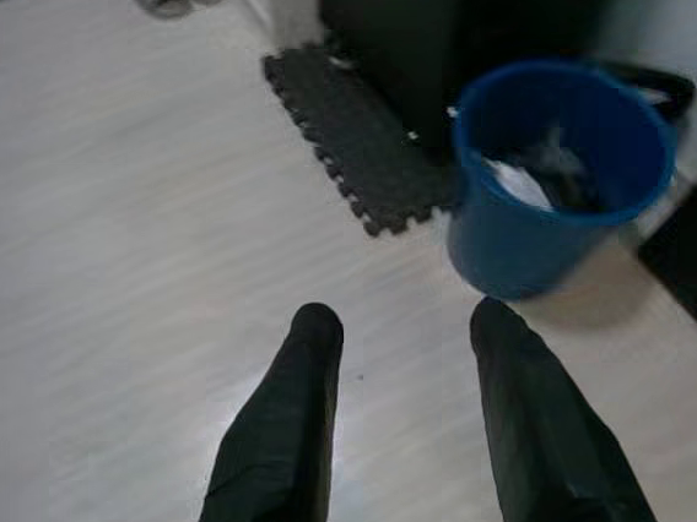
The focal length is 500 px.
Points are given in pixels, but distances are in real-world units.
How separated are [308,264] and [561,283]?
1.399ft

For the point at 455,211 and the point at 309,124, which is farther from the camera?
the point at 309,124

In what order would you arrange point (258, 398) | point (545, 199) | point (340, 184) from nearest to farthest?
point (258, 398) < point (545, 199) < point (340, 184)

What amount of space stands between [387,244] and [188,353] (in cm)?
37.6

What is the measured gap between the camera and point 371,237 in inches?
35.27

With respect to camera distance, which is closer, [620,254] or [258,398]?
[258,398]

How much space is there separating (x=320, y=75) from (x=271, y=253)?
442 mm

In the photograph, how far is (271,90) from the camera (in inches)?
43.77

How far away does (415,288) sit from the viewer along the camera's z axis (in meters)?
0.840

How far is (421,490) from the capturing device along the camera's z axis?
2.165 feet

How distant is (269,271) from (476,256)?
34.9 centimetres

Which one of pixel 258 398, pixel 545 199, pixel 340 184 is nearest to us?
pixel 258 398

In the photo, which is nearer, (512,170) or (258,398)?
(258,398)

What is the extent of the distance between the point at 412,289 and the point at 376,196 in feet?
0.656

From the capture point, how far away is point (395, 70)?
90.4 centimetres

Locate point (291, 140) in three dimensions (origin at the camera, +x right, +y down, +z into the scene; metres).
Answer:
(-0.115, -0.247, 1.029)

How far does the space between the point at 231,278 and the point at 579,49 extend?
0.733 m

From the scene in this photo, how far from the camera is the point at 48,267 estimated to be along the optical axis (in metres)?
0.886

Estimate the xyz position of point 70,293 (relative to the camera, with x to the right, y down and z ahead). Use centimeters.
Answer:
(-46.8, 5.5, 85.7)

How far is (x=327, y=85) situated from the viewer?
1.071 m

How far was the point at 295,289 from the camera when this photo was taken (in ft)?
2.783

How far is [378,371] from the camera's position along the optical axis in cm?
75.9

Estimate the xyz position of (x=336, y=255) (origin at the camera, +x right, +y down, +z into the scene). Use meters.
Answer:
(-0.019, -0.009, 0.879)
